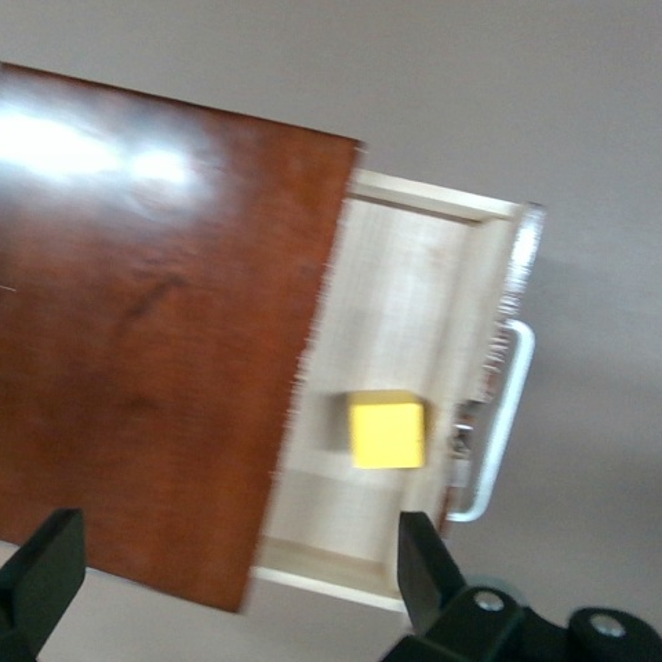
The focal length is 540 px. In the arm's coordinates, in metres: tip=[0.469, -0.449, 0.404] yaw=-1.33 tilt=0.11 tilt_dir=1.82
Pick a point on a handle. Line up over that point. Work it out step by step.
Handle: pixel (473, 513)
Going straight down, the gripper lands at: (291, 402)
Offset right in the image ≈ 0.137 m
Offset up in the image ≈ -0.103 m
Image right, in the arm's axes = (cos(yaw), sin(yaw)) = (cos(-1.33), sin(-1.33)) = (0.238, -0.971)
Image up, in the arm's axes = (-sin(yaw), cos(yaw)) = (0.971, 0.238)
Move = offset right * image right + offset up * image up = 0.137 * (0.238, -0.971) + (-0.103) * (0.971, 0.238) = (-0.067, -0.158) m
Goal = tip + move = (0.469, -0.449) + (-0.067, -0.158) = (0.402, -0.607) m
Length of the move = sqrt((-0.067)^2 + (-0.158)^2) = 0.172 m
Lined up before the move (within 0.02 m)? 0.172 >= 0.02, so no
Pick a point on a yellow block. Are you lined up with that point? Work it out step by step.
Yellow block: pixel (385, 417)
Going straight down, the gripper lands at: (291, 402)
Offset right in the image ≈ 0.066 m
Offset up in the image ≈ -0.019 m
Image right, in the arm's axes = (cos(yaw), sin(yaw)) = (cos(-1.33), sin(-1.33)) = (0.238, -0.971)
Image up, in the arm's axes = (-sin(yaw), cos(yaw)) = (0.971, 0.238)
Move = offset right * image right + offset up * image up = 0.066 * (0.238, -0.971) + (-0.019) * (0.971, 0.238) = (-0.003, -0.069) m
Goal = tip + move = (0.469, -0.449) + (-0.003, -0.069) = (0.466, -0.518) m
Length of the move = sqrt((-0.003)^2 + (-0.069)^2) = 0.069 m
Lined up (within 0.02 m)? 0.069 >= 0.02, so no
